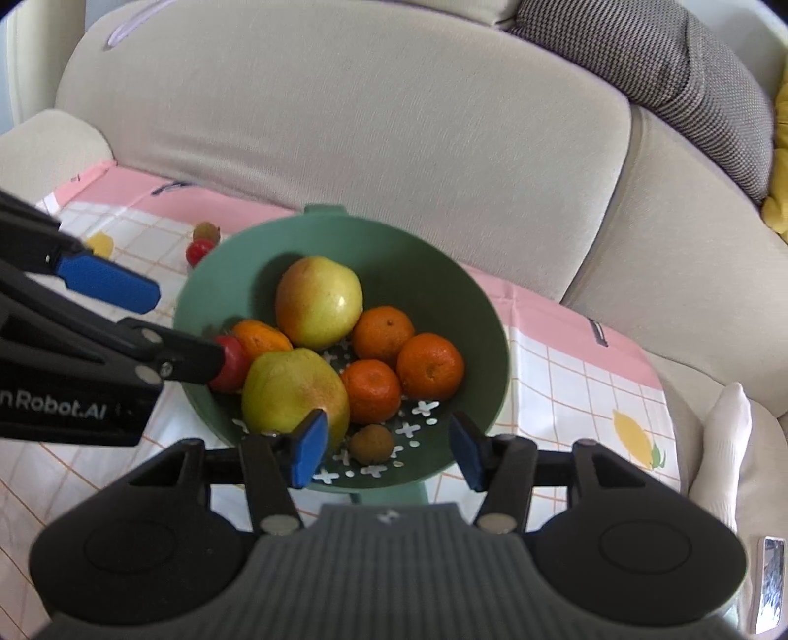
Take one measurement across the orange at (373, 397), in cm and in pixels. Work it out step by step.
True size ~ 4.1 cm
Edge pixels: (365, 360), (380, 422)
Apparent size = sqrt((380 - 365)**2 + (422 - 360)**2) = 64 px
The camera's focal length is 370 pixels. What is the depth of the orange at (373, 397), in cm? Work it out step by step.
Depth = focal length * true size / apparent size = 370 * 4.1 / 64 = 23.7 cm
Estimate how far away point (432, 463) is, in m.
0.176
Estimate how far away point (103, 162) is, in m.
0.415
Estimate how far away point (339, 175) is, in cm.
40.2
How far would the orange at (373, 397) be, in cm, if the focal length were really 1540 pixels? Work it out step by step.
Depth = focal length * true size / apparent size = 1540 * 4.1 / 64 = 98.7 cm
